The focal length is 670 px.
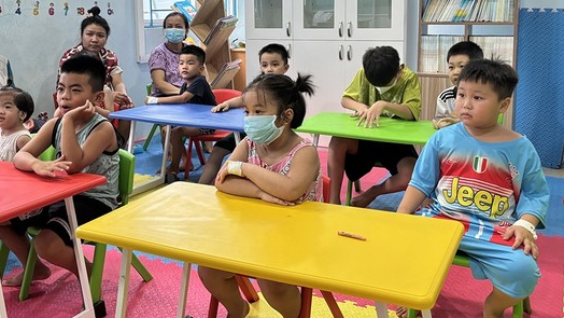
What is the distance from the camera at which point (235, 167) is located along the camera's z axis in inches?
87.3

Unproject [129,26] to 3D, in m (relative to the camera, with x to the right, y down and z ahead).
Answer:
(-1.41, -1.22, 6.15)

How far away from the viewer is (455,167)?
2442mm

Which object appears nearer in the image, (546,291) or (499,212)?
(499,212)

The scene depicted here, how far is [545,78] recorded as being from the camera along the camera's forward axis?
5569mm

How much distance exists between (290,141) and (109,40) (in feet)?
13.4

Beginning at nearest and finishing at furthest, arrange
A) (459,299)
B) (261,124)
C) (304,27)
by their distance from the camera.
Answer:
(261,124) < (459,299) < (304,27)

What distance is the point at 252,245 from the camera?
177 centimetres

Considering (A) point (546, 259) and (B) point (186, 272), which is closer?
(B) point (186, 272)

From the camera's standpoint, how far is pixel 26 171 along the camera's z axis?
8.51ft

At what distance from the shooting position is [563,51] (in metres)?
5.46

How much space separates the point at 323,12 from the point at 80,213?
3.91 m

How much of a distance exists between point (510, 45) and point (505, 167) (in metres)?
3.39

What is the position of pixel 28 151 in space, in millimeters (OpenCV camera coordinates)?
(-1035, -30, 2718)

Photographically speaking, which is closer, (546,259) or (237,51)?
(546,259)

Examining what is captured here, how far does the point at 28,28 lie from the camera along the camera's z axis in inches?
204

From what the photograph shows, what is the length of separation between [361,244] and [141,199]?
2.48 ft

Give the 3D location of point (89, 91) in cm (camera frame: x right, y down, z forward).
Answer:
(-79, -28, 275)

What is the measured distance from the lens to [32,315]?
9.10 feet

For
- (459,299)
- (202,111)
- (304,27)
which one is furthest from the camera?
(304,27)

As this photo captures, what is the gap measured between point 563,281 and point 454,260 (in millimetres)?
1104

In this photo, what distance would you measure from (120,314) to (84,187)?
52 cm

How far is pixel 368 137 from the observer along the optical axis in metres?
3.32
